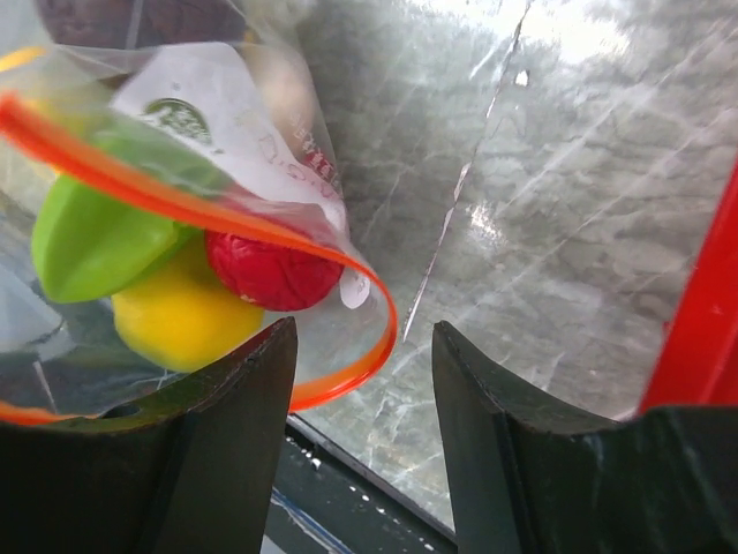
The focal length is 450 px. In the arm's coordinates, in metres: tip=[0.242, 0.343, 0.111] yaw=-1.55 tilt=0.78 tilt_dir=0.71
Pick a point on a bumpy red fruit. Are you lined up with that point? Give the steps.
Bumpy red fruit: at (278, 277)
Going straight down, the gripper lands at: (472, 262)
Gap right in the image ≈ -0.054 m
Gap up in the image ≈ 0.005 m, ignoring height (the point only appears below the landing spot because of the viewpoint)
Image right, in the arm's axes = (cos(yaw), sin(yaw)) = (cos(-1.55), sin(-1.55)) = (0.021, -1.000)
Image up, in the arm's axes = (-sin(yaw), cos(yaw)) = (1.000, 0.021)
Move = gap right * image right + gap up * image up = -0.054 * (0.021, -1.000) + 0.005 * (1.000, 0.021) = (0.004, 0.054) m
New position = tip + move = (0.242, 0.343) + (0.004, 0.054) = (0.246, 0.397) m
Distance to move = sqrt(0.004^2 + 0.054^2) = 0.054 m
Lined up (within 0.02 m)? 0.054 >= 0.02, so no
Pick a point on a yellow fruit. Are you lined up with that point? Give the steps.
Yellow fruit: at (178, 317)
Going straight down, the gripper lands at: (472, 262)
Gap right in the image ≈ -0.103 m
Gap up in the image ≈ -0.018 m
Image right, in the arm's axes = (cos(yaw), sin(yaw)) = (cos(-1.55), sin(-1.55)) = (0.021, -1.000)
Image up, in the arm's axes = (-sin(yaw), cos(yaw)) = (1.000, 0.021)
Move = gap right * image right + gap up * image up = -0.103 * (0.021, -1.000) + (-0.018) * (1.000, 0.021) = (-0.020, 0.103) m
New position = tip + move = (0.242, 0.343) + (-0.020, 0.103) = (0.222, 0.446) m
Distance to move = sqrt((-0.020)^2 + 0.103^2) = 0.105 m
Lined up (within 0.02 m)? 0.105 >= 0.02, so no
